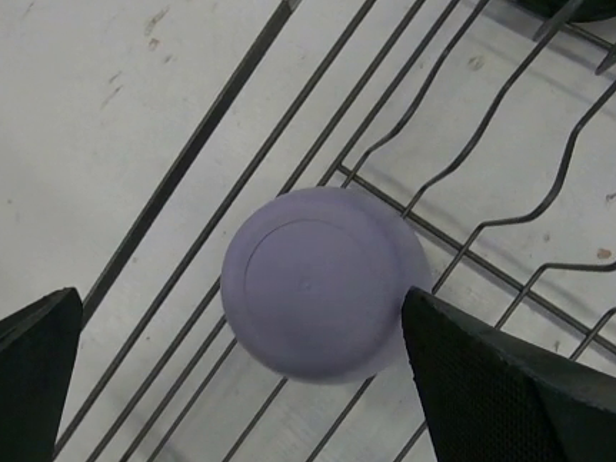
tool tip to the lavender tumbler along axis (centimetres) = 0.8
required lateral move for the lavender tumbler = right
